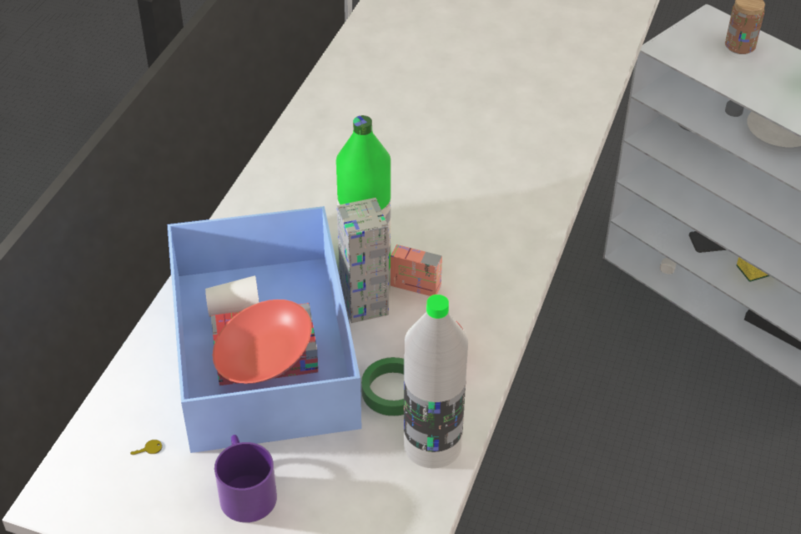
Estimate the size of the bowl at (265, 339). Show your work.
True size ≈ 16.1 cm
Edge pixels: (214, 365), (310, 318)
Size in pixels = √((310 − 214)² + (365 − 318)²) = 107 px
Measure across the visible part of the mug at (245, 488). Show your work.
True size ≈ 11.3 cm
Edge pixels: (241, 442), (249, 522)
Size in pixels = √((249 − 241)² + (522 − 442)²) = 80 px
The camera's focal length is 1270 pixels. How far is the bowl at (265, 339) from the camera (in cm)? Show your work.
Distance from the camera = focal length × true size / size in pixels = 1270 × 16.1 / 107 = 191.1 cm
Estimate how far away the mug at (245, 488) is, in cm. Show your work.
Distance from the camera = focal length × true size / size in pixels = 1270 × 11.3 / 80 = 179.4 cm
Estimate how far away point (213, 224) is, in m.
2.095
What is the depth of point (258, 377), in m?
1.907
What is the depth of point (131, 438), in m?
1.922
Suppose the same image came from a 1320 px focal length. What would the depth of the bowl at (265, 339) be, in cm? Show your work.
Distance from the camera = focal length × true size / size in pixels = 1320 × 16.1 / 107 = 198.6 cm
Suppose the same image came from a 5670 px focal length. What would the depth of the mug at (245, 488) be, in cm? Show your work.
Distance from the camera = focal length × true size / size in pixels = 5670 × 11.3 / 80 = 800.9 cm
